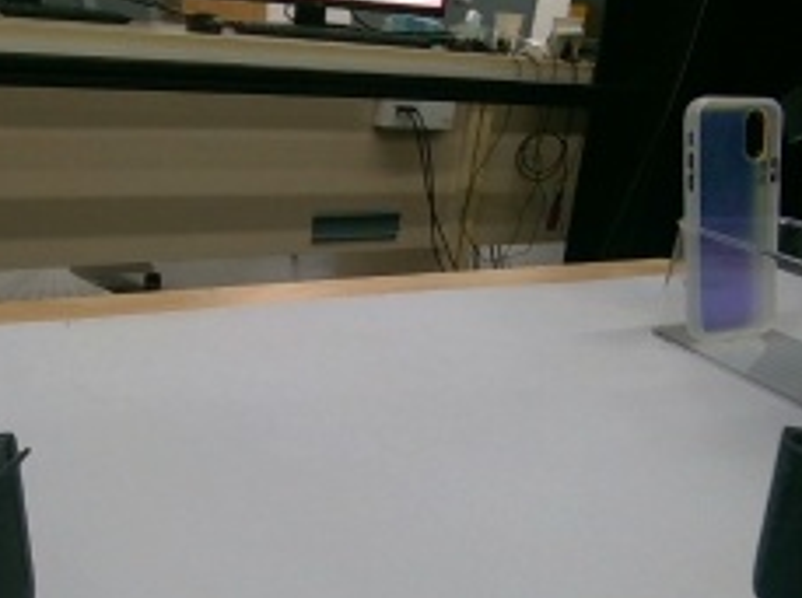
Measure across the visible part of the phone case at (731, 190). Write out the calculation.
Physical size ≈ 14.4 cm
Edge pixels: (731, 99), (731, 333)
Size in pixels = 333 − 99 = 234 px
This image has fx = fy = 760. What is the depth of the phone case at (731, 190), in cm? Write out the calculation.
Depth = focal length × physical size / size in pixels = 760 × 14.4 / 234 = 46.8 cm
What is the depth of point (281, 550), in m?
0.27
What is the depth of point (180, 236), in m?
1.54
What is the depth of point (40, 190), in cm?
139.2
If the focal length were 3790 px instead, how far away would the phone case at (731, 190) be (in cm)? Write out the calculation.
Depth = focal length × physical size / size in pixels = 3790 × 14.4 / 234 = 233.2 cm
